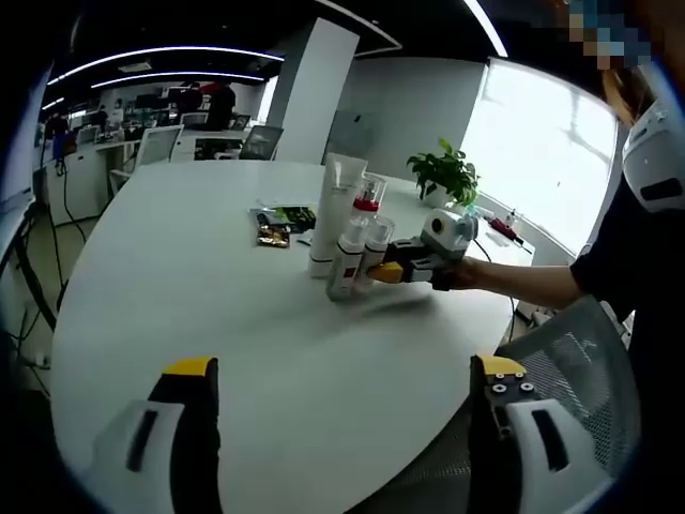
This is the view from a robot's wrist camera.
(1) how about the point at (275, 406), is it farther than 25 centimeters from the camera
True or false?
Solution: False
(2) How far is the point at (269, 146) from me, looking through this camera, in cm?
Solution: 190.4 centimeters
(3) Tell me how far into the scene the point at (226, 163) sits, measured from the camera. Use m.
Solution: 0.829 meters
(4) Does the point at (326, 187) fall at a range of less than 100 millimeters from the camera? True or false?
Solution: False
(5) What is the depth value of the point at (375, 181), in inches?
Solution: 12.1 inches
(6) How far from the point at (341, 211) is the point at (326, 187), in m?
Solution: 0.039 meters
